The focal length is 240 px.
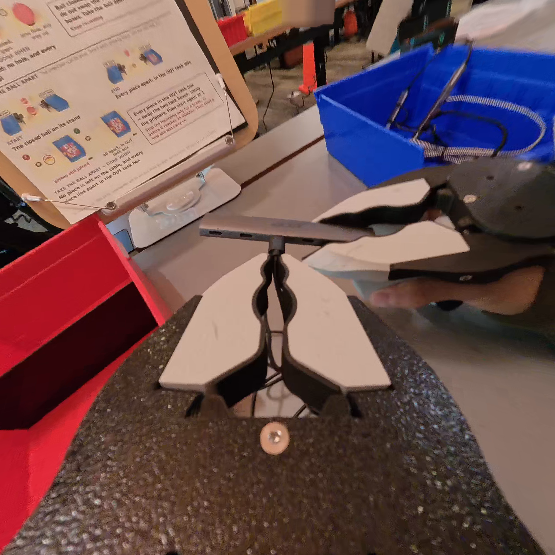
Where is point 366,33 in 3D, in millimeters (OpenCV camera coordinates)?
(1483, -4045, 3912)

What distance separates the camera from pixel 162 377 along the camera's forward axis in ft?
0.21

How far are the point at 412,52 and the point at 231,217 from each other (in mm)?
482

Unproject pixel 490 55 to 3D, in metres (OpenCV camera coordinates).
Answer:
(0.286, -0.298, 0.317)

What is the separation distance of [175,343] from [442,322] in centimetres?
23.5

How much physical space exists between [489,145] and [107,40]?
1.742 ft

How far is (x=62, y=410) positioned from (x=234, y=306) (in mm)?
310

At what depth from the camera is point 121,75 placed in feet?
0.99

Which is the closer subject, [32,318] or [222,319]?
[222,319]

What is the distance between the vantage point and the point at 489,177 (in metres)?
0.15

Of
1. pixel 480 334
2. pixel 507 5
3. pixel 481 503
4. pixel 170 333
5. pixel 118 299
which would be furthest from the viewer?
pixel 507 5

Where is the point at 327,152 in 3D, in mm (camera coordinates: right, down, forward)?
(98, -247, 467)

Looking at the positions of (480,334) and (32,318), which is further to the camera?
(32,318)

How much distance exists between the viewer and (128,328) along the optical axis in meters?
0.27

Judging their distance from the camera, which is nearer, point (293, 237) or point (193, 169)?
point (293, 237)

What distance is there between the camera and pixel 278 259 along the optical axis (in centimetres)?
11.9

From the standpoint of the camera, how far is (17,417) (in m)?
0.24

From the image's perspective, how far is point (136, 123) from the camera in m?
0.31

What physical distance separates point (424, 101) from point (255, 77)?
4.85 meters

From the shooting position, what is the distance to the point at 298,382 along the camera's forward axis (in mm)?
72

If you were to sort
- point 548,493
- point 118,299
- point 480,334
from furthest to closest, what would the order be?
point 118,299
point 480,334
point 548,493

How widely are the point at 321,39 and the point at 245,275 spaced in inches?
102.62

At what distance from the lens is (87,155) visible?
29.9 centimetres
